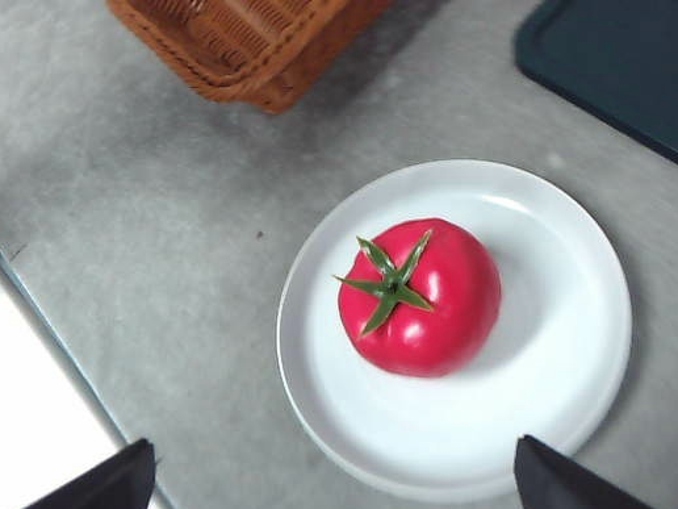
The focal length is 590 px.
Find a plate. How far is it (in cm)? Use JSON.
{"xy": [422, 439], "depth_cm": 31.2}
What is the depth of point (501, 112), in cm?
36.2
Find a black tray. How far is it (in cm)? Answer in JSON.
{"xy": [656, 66], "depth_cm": 33.3}
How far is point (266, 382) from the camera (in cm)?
35.8
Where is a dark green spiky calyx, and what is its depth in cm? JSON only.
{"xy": [390, 290], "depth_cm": 29.0}
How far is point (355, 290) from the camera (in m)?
0.303
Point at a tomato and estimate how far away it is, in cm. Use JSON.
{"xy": [419, 292], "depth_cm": 28.6}
